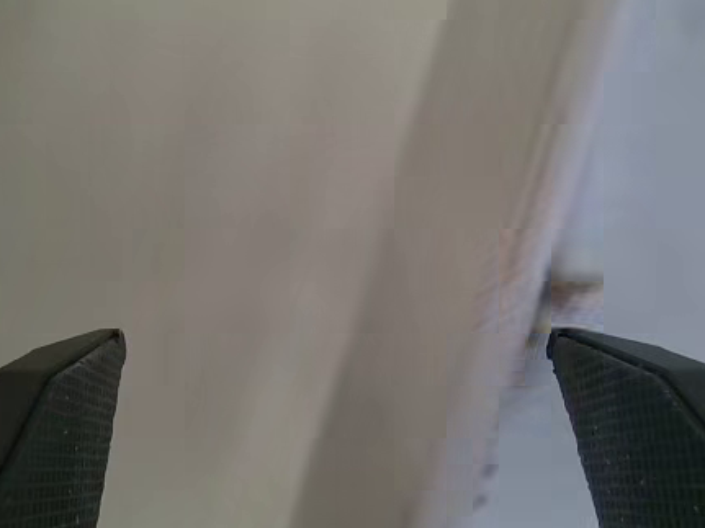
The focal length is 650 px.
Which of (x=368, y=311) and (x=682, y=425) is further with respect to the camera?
(x=368, y=311)

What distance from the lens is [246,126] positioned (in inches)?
4.90

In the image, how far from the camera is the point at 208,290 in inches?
4.74

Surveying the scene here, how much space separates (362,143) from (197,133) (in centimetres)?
3.2

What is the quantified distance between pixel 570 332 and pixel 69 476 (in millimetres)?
73

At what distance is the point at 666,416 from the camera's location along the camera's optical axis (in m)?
0.08

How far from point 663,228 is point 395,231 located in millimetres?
46

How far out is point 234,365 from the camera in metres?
0.12

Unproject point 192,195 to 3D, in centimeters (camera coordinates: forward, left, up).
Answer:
(12.2, 3.1, 1.3)

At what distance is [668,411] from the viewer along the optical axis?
0.250 feet

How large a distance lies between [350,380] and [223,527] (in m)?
0.04

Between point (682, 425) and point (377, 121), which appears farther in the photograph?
point (377, 121)

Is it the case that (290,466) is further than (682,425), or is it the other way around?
(290,466)

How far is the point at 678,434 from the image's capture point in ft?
0.24

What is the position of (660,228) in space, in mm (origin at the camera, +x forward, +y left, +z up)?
(118, -53, 6)

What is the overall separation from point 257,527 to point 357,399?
0.03 m

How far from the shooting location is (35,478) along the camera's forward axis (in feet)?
0.20

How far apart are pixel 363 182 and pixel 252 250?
0.081 feet

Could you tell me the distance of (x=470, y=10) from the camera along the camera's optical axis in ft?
0.42

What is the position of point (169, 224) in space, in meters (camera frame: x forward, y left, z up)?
(0.121, 0.035, 0.008)

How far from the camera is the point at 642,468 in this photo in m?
0.08
